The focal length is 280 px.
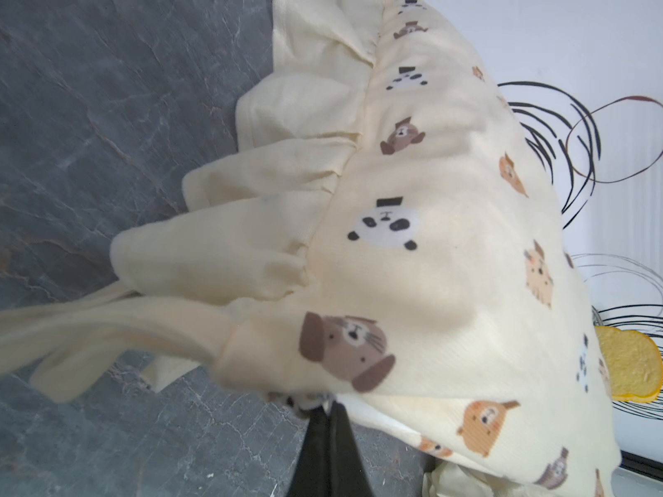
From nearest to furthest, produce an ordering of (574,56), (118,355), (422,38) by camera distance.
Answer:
(118,355), (422,38), (574,56)

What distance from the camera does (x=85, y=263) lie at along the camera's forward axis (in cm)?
13.9

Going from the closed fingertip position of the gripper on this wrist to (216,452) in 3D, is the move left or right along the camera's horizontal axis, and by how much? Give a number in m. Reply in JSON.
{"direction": "left", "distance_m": 0.075}

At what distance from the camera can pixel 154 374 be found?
15.8 centimetres

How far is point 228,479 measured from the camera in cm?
18.8

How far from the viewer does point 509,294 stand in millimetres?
129

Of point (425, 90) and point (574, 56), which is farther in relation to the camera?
point (574, 56)

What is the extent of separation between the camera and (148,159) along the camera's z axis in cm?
16.1

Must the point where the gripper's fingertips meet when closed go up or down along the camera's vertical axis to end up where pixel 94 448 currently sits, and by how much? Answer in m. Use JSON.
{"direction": "down", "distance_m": 0.044}

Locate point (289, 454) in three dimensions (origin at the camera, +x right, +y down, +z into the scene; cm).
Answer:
(-3.5, 15.7, 22.4)

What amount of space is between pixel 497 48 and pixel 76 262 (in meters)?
0.57

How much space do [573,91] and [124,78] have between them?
558mm

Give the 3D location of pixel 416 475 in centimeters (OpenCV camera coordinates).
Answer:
(11.2, 28.0, 36.5)

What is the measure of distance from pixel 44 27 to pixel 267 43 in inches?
5.51

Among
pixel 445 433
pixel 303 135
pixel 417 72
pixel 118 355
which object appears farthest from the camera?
pixel 417 72

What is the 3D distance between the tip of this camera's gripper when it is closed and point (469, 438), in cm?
6.8

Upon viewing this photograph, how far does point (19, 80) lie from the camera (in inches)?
4.90

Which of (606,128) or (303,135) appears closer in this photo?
(303,135)

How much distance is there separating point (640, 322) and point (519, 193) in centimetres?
61.5

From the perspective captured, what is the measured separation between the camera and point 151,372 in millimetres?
156

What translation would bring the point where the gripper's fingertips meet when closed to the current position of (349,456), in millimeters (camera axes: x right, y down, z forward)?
(6, -4, -28)

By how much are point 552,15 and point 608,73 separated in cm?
10.8

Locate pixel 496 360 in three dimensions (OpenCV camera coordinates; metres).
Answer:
(0.067, 0.043, 0.115)

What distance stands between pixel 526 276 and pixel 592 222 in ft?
1.64

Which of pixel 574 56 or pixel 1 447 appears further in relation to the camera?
pixel 574 56

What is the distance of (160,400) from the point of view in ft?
0.53

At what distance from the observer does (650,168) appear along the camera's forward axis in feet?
1.37
